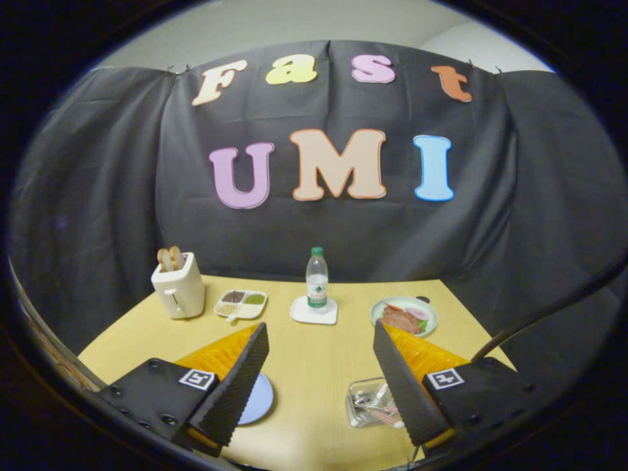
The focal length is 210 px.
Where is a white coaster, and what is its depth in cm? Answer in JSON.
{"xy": [303, 313], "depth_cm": 60.8}
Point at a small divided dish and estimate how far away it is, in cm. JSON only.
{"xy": [241, 303], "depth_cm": 63.0}
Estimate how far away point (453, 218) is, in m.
0.732
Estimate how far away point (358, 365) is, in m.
0.401
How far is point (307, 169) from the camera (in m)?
0.747
